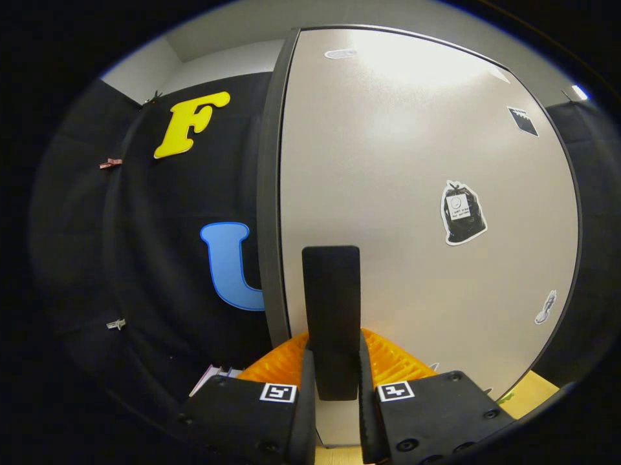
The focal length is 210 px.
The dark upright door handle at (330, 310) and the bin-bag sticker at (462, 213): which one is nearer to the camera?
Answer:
The dark upright door handle.
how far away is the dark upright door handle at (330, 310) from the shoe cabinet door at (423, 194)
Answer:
Roughly 108 mm.
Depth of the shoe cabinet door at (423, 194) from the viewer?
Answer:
Roughly 132 mm.
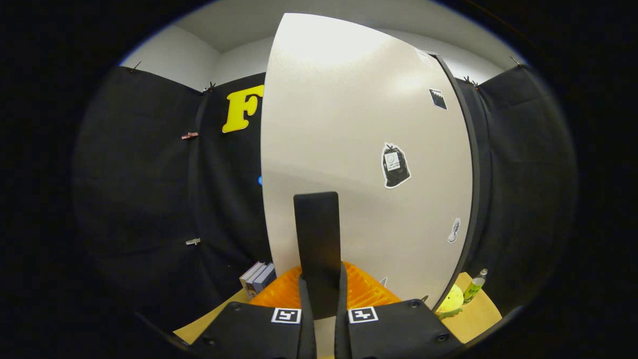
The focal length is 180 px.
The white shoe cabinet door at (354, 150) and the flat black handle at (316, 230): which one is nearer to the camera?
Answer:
The flat black handle.
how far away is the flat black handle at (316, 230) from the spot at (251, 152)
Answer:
Roughly 837 mm.
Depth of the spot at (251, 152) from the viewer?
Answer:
Roughly 844 mm.
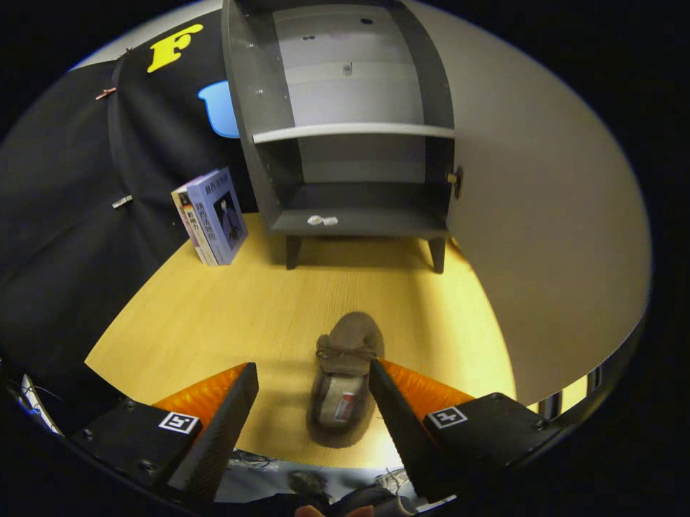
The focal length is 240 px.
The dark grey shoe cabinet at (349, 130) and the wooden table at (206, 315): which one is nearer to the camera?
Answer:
The dark grey shoe cabinet.
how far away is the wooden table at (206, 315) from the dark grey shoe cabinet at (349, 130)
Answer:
Roughly 486 mm.
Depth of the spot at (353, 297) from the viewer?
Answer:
Roughly 452 mm.
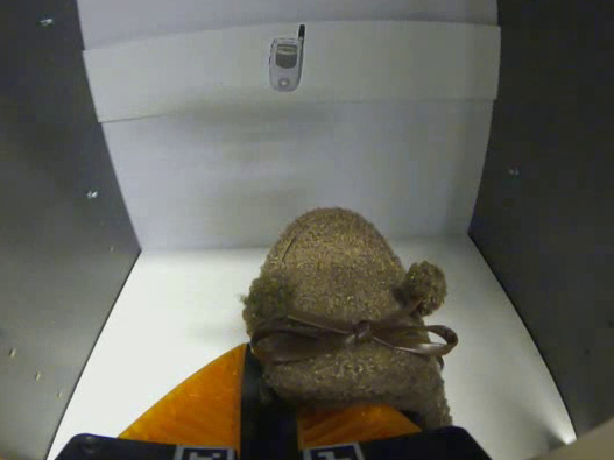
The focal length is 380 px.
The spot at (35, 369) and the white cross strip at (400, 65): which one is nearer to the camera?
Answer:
The spot at (35, 369).
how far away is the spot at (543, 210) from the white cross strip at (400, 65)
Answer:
Roughly 167 mm.
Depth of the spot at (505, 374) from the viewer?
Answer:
Roughly 235 mm.
